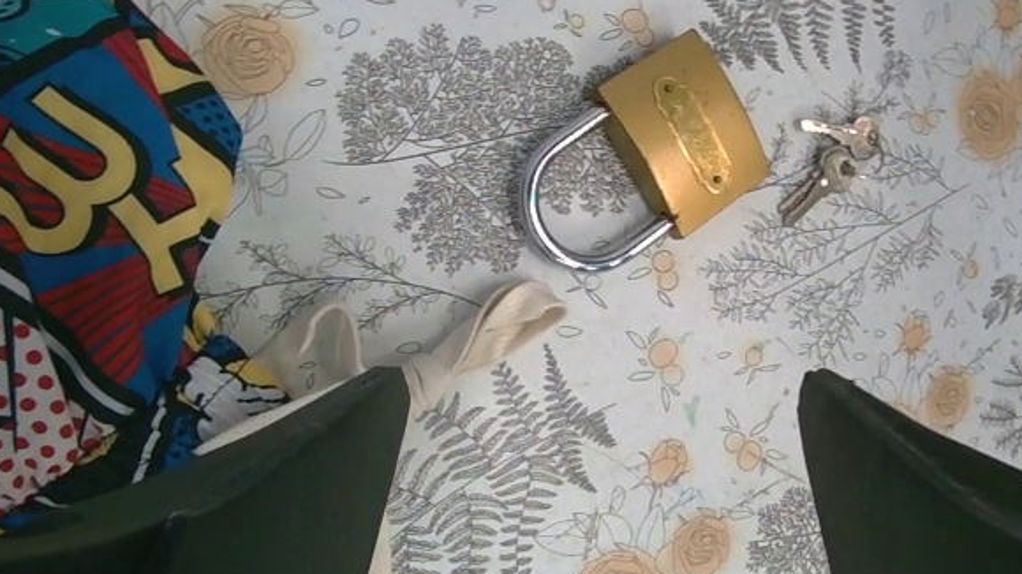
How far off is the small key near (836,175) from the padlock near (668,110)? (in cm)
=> 9cm
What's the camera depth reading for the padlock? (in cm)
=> 29cm
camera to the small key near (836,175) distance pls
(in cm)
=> 33cm
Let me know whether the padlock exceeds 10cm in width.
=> nope
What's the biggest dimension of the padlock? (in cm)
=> 10cm
